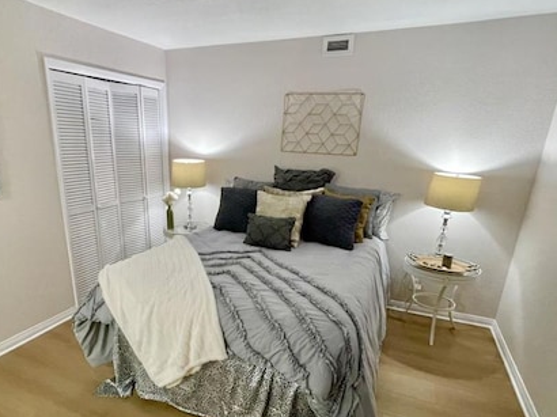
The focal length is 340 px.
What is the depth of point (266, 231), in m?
2.570
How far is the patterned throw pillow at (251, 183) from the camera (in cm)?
334.2
